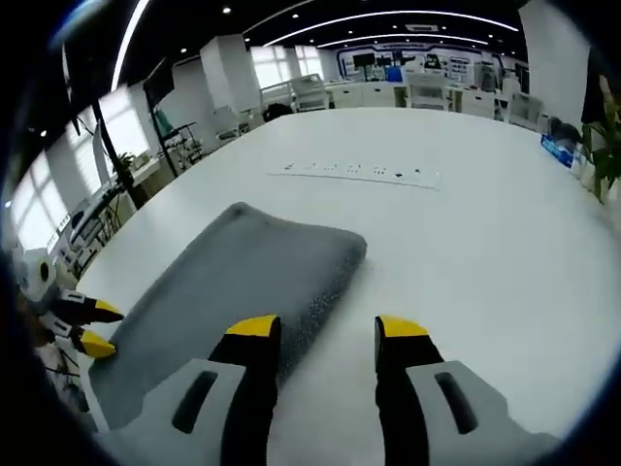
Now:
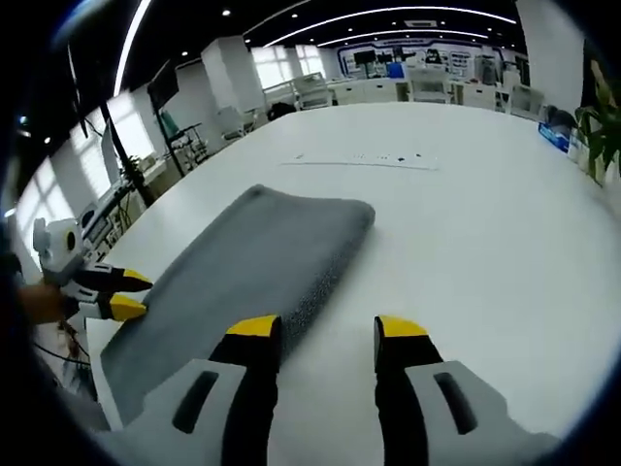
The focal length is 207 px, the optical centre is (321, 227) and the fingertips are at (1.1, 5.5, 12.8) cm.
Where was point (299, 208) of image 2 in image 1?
[284, 232]
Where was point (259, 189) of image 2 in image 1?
[241, 208]
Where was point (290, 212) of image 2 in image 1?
[274, 236]
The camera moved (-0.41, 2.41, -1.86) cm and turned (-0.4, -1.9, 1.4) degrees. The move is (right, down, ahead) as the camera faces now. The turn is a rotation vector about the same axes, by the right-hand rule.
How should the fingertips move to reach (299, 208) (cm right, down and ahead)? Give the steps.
In image 1: (284, 232)
Lens distortion: small
With the camera's turn undone = (284, 232) rotated by (0.4, 1.9, -1.4) degrees = (291, 231)
Shift in y = 231 - 208 = 23 px
Pixels from centre = 231 - 227 = 4 px
Depth = (focal length * move down - pixels from centre * move ahead) / shift = (207 * 2.41 - 4 * (-1.86)) / 23 = (498.87 - (-7.44)) / 23 = 506.31 / 23 = 22.0 cm
Right of the camera = (x - centre x) * depth / focal length = (299 - 321) * 22.0 / 207 = -2.3 cm
Down from the camera = (y - centre y) * depth / focal length = (208 - 227) * 22.0 / 207 = -2.0 cm
From the fingertips = (right, down, depth) - fingertips = (-2.3, -2.0, 22.0) - (1.1, 5.5, 12.8) = (-3.4, -7.5, 9.2) cm
Would the fingertips close on that exact spot? no
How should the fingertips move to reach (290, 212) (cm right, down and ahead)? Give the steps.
In image 1: (274, 236)
Lens distortion: small
With the camera's turn undone = (274, 236) rotated by (0.4, 1.9, -1.4) degrees = (281, 236)
Shift in y = 236 - 212 = 24 px
Pixels from centre = 236 - 227 = 9 px
Depth = (focal length * move down - pixels from centre * move ahead) / shift = (207 * 2.41 - 9 * (-1.86)) / 24 = (498.87 - (-16.74)) / 24 = 515.61 / 24 = 21.5 cm
Right of the camera = (x - centre x) * depth / focal length = (290 - 321) * 21.5 / 207 = -3.2 cm
Down from the camera = (y - centre y) * depth / focal length = (212 - 227) * 21.5 / 207 = -1.6 cm
From the fingertips = (right, down, depth) - fingertips = (-3.2, -1.6, 21.5) - (1.1, 5.5, 12.8) = (-4.3, -7.1, 8.7) cm
Would the fingertips close on that exact spot? no
